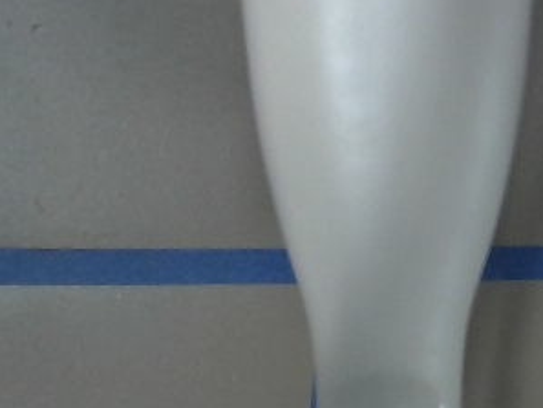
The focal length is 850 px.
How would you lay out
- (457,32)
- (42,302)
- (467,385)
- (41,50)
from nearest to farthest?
(457,32) → (41,50) → (42,302) → (467,385)

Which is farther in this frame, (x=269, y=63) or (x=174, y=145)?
(x=174, y=145)

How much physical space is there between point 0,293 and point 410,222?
0.11 meters

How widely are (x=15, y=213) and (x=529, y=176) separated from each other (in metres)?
0.12

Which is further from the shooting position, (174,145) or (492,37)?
(174,145)

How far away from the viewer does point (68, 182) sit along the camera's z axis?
0.19 m

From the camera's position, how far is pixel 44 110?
0.593ft

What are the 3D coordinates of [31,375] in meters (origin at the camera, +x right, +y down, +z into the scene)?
(-0.058, 0.042, 0.208)

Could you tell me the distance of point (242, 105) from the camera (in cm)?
18.3

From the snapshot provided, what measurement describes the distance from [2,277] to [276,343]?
6.6 cm

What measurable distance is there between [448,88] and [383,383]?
4.8 centimetres

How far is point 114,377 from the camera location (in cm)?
21.1

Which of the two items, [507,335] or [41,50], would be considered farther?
[507,335]

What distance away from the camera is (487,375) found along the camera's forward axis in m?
0.22

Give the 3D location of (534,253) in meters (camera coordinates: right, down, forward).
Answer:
(0.065, 0.012, 0.206)

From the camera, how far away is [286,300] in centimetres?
20.5

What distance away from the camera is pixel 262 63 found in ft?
0.45

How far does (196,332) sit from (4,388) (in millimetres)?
49

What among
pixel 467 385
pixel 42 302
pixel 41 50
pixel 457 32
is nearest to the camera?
pixel 457 32

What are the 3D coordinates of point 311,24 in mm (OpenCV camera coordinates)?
(6, -26, 127)

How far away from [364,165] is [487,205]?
0.91 inches

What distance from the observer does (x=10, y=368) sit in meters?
0.21

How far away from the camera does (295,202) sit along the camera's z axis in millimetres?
138
